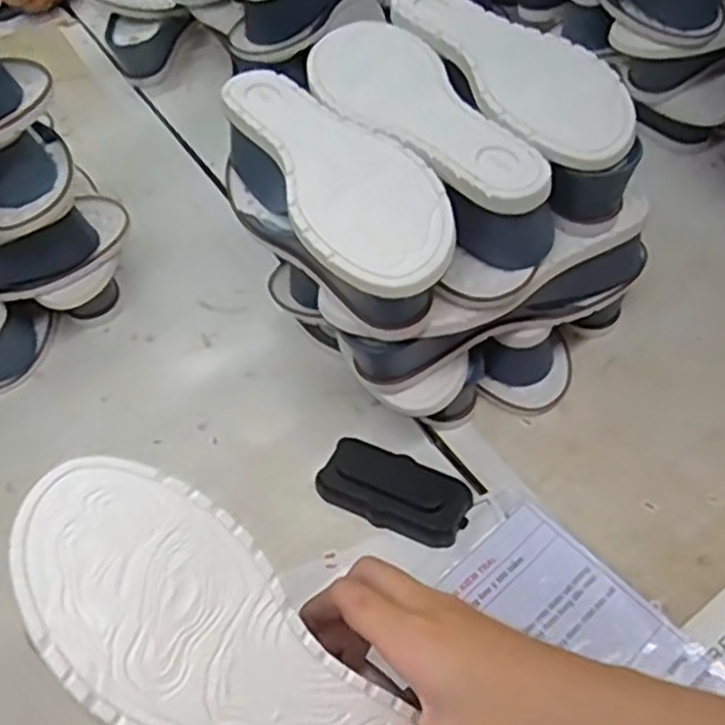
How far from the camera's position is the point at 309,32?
81.8cm

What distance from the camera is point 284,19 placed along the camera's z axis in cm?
82.1

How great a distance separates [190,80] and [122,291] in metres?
0.358

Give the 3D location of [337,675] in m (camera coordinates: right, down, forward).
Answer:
(-0.011, 0.139, 0.335)

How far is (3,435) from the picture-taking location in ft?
2.029

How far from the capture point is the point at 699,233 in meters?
0.675

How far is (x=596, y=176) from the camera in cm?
45.6

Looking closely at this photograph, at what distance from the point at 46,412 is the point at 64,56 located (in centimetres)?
55.7

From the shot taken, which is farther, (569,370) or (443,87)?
(569,370)

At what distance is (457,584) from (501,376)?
6.73 inches

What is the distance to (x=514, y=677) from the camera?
31.5 centimetres

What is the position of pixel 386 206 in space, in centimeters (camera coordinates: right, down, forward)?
(1.4, -9.2, 44.2)

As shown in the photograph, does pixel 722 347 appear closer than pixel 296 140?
No

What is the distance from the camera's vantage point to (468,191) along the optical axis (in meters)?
0.450

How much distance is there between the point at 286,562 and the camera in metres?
0.528

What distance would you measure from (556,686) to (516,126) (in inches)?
12.88

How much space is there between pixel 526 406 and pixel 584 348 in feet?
0.253

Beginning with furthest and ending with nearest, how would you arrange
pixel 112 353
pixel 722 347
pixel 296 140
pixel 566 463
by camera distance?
pixel 112 353
pixel 722 347
pixel 566 463
pixel 296 140

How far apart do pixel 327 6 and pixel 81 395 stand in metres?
0.513

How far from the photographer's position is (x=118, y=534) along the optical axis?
326 mm

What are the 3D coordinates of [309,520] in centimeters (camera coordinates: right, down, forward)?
(-3.8, 11.4, 54.7)

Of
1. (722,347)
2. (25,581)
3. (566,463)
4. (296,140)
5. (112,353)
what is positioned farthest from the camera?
(112,353)
